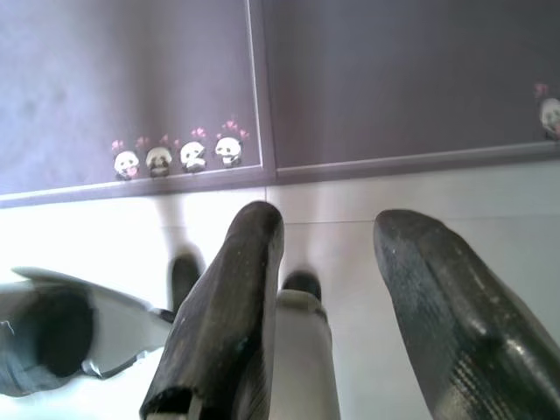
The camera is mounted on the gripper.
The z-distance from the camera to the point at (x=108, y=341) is 35.0 centimetres.
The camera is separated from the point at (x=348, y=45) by 59.3 centimetres.
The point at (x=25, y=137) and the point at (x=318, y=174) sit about 57.9 centimetres from each other.
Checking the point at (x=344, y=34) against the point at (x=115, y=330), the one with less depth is the point at (x=115, y=330).
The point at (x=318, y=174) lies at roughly 60.7 centimetres from the camera.
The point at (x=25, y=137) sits 69.3 centimetres from the camera.
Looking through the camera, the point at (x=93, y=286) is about 37.6 centimetres away.
